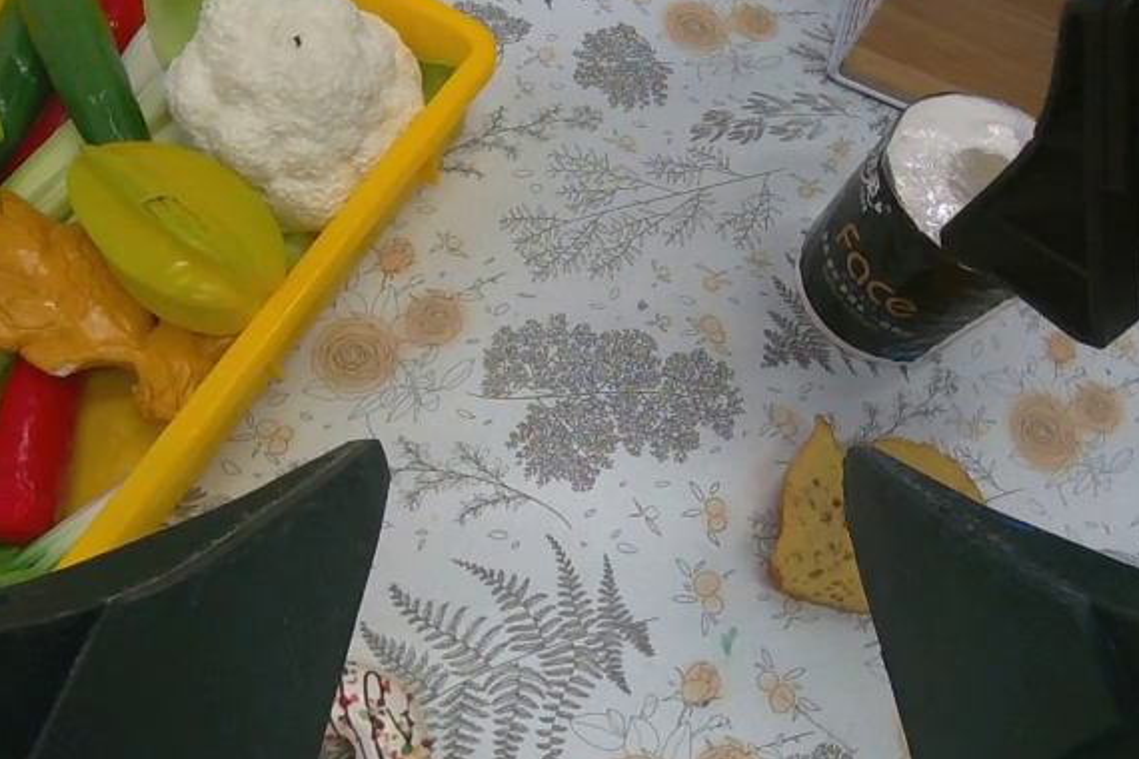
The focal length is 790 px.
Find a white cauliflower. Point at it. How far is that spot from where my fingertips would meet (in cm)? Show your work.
Where the fingertips would meet: pixel (612, 463), depth ≈ 14.9 cm
White cauliflower: pixel (296, 86), depth ≈ 31.7 cm
Ahead = object depth − fingertip depth = 31.7 − 14.9 = 16.8 cm
Right of the fingertips ≈ -13.0 cm
Down from the fingertips ≈ -13.3 cm
Total distance = √(ahead² + right² + down²) = √(16.8² + (-13.0)² + (-13.3)²) = 25.1 cm
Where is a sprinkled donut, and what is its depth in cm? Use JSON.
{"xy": [376, 750], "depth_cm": 29.0}
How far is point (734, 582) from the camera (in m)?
0.368
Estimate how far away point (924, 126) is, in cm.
34.8
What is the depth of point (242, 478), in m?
0.344
